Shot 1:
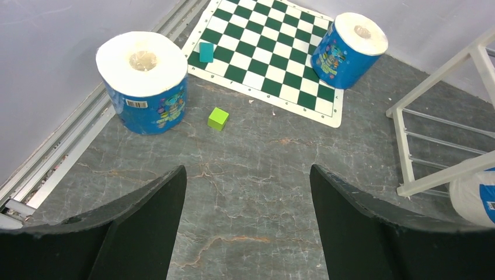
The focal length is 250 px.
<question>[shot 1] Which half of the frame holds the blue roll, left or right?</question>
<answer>left</answer>
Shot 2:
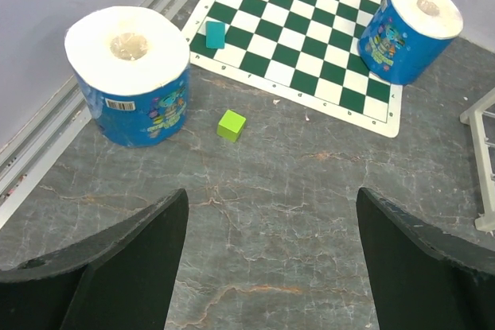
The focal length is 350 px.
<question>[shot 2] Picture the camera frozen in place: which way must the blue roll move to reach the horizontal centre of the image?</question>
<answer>right</answer>
